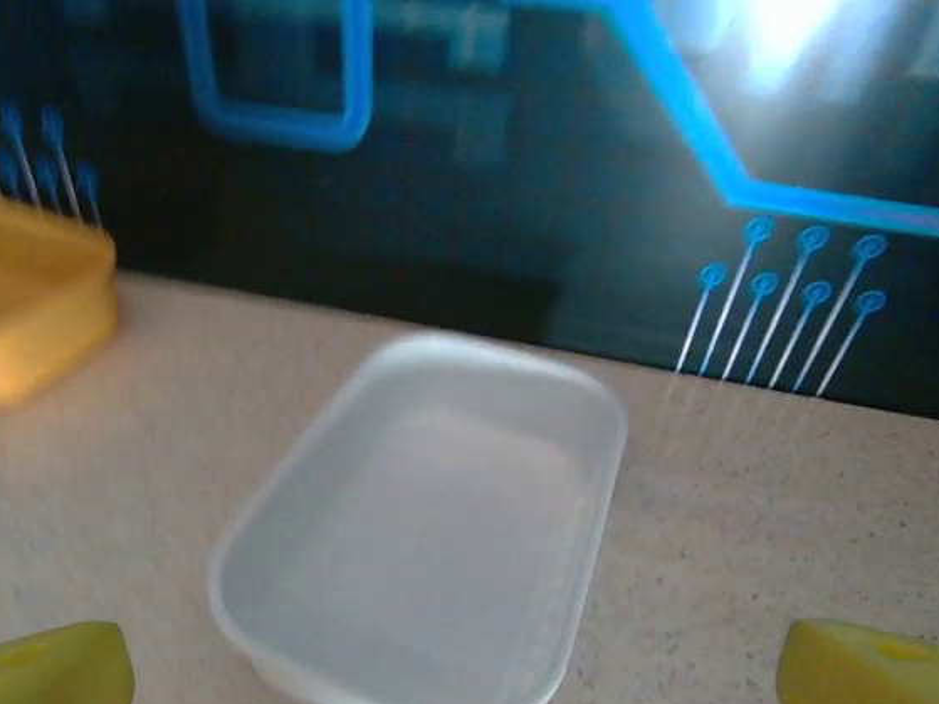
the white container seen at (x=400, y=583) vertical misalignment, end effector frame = down by 17cm
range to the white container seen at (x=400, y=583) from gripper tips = 28cm
